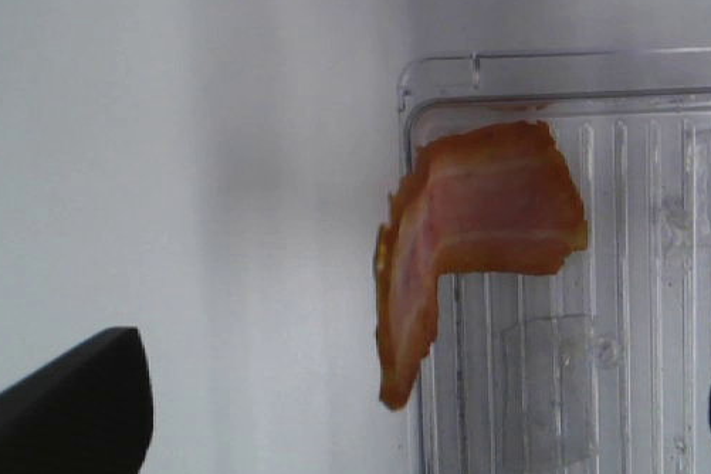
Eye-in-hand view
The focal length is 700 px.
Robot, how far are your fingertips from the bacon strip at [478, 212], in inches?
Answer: 4.3
